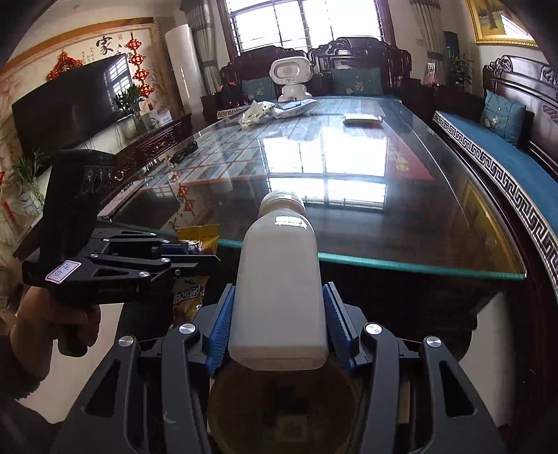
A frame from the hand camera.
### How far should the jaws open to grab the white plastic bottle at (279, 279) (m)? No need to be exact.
Best guess: 0.04 metres.

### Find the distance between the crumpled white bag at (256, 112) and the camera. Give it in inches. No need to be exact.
It's 28 inches away.

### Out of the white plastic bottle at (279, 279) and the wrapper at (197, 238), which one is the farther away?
The farther one is the wrapper.

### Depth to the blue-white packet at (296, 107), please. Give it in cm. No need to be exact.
Somewhere near 73 centimetres.

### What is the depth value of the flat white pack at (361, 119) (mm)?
Estimated at 552 millimetres.

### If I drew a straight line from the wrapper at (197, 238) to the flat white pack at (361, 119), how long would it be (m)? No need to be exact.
They're about 0.60 metres apart.

